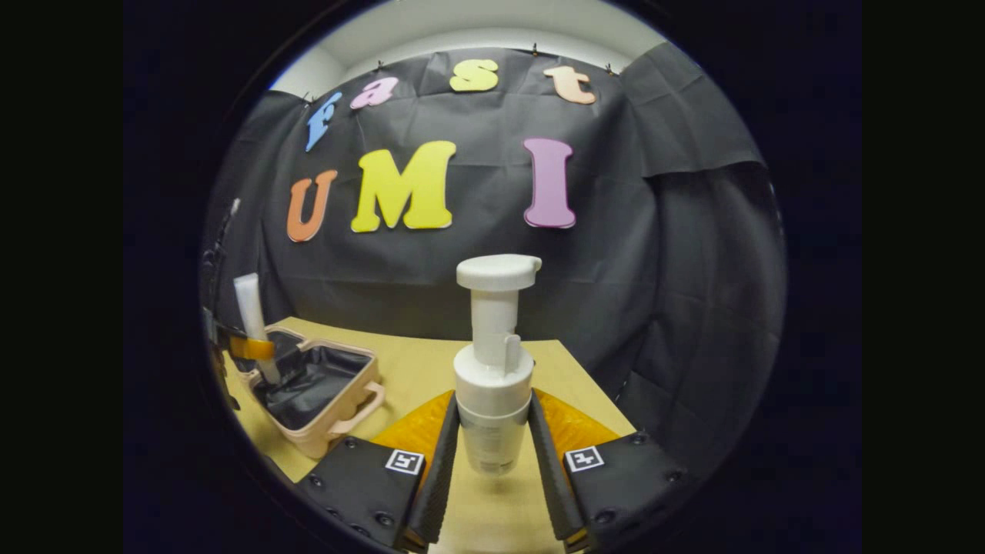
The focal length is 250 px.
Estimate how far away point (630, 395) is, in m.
0.919
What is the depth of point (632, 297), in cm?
83.2
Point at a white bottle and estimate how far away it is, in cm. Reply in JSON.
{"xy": [494, 362], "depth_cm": 10.5}
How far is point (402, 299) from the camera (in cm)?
81.7
